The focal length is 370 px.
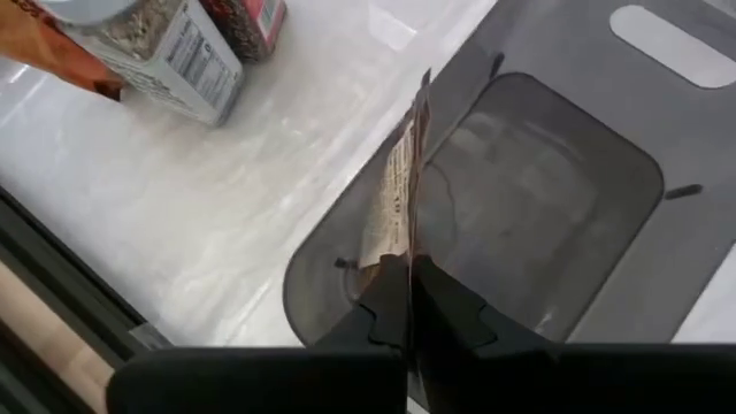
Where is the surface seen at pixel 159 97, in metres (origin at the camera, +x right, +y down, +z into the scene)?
(-0.115, -0.061, 0.200)

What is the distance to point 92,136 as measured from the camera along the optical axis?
0.774ft

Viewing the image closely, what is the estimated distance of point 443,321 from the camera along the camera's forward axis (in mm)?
70

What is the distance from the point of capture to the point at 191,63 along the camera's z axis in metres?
0.18

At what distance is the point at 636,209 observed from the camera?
21.5 cm

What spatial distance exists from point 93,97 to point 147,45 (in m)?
0.12

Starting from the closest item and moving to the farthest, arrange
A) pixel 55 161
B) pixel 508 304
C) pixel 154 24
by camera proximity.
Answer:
1. pixel 154 24
2. pixel 508 304
3. pixel 55 161

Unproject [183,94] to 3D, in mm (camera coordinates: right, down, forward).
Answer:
(-94, -58, 186)

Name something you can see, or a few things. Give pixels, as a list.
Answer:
- orange-brown packet (396, 189)

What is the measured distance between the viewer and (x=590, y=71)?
0.652 ft

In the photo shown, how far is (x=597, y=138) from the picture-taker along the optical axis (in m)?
0.22

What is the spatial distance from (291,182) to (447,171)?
0.09 metres

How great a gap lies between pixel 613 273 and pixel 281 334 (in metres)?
0.19

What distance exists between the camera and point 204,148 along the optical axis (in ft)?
0.76

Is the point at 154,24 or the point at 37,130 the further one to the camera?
the point at 37,130

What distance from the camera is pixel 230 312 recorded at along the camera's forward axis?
215mm

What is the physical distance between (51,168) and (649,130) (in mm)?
358

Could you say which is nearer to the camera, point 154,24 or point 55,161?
point 154,24
